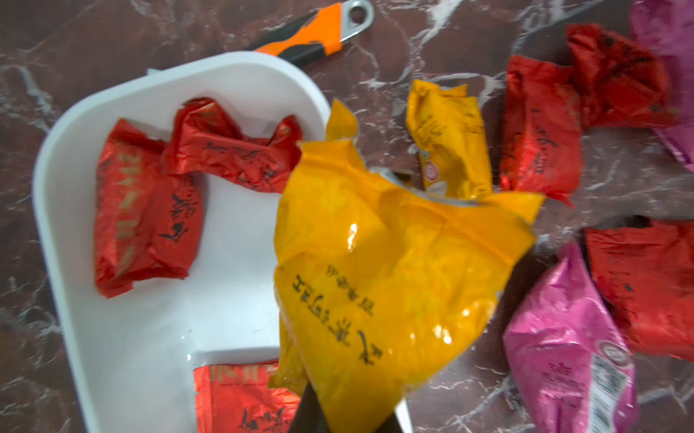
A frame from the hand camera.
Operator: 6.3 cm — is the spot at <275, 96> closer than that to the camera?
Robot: no
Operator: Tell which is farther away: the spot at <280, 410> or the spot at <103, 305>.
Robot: That's the spot at <280, 410>.
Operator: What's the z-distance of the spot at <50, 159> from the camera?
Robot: Estimated at 13.1 cm.
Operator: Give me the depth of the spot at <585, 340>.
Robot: 16.1 cm or so.
